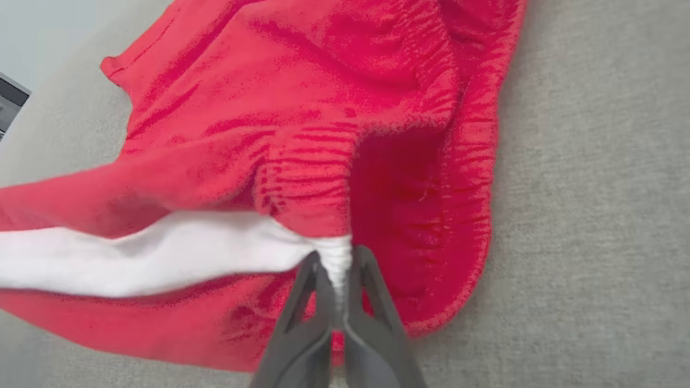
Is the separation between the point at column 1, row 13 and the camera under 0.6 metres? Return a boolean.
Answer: false
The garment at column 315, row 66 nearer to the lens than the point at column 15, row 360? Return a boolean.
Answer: true
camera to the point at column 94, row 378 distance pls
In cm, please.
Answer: roughly 20.3 centimetres
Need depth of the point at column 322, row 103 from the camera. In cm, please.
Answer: roughly 17.3 centimetres
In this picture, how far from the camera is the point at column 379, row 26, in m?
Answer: roughly 0.157 metres
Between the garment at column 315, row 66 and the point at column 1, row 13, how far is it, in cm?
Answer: roughly 97.6 centimetres
